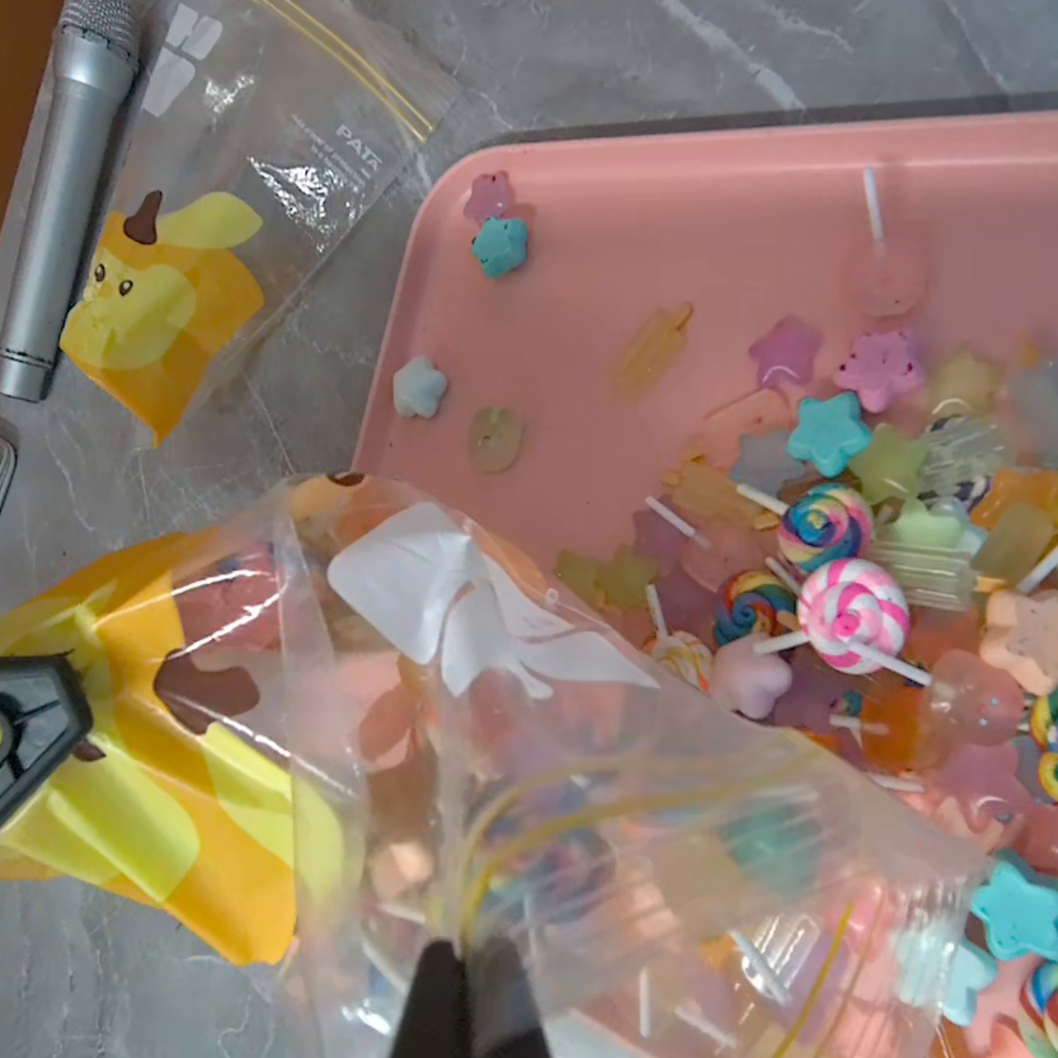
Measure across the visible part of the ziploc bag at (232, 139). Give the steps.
Actual span ~ 19.6 cm
Opposite edges: (63, 351), (343, 2)
Span in the image = sqrt((343 - 63)**2 + (351 - 2)**2) = 447 px
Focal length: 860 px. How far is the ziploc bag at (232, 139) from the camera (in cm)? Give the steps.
Distance from the camera = focal length * actual span / span in the image = 860 * 19.6 / 447 = 37.7 cm
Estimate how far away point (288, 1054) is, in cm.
34.0
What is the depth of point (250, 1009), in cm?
35.5
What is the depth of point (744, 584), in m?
0.255
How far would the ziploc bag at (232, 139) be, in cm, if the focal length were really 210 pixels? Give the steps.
Distance from the camera = focal length * actual span / span in the image = 210 * 19.6 / 447 = 9.2 cm
